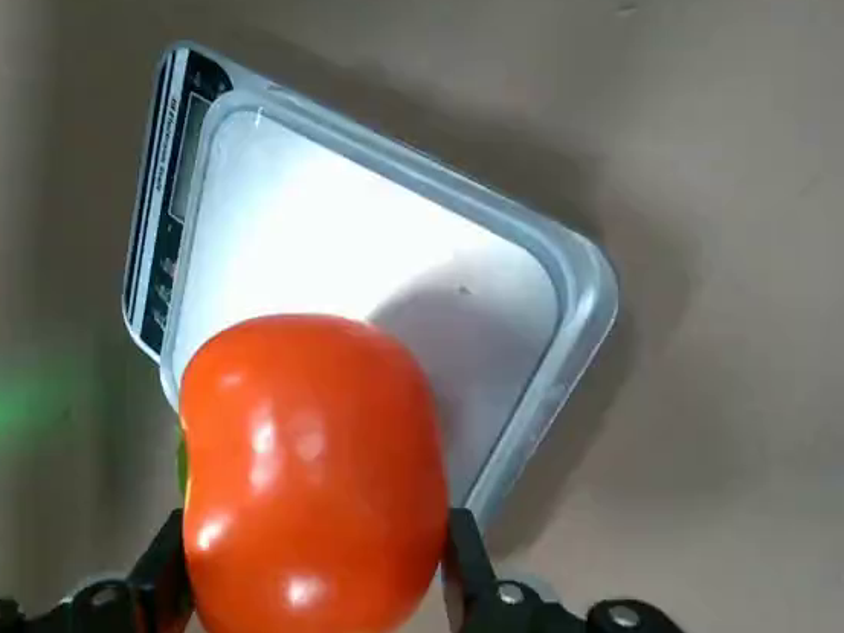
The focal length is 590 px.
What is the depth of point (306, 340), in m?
0.14
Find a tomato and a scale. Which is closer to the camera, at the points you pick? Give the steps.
Tomato: pixel (316, 513), depth ≈ 12.7 cm
Scale: pixel (280, 208), depth ≈ 20.3 cm
Compare the depths: 12.7 < 20.3
Closer: tomato
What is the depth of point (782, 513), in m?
0.17
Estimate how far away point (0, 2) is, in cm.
33.9
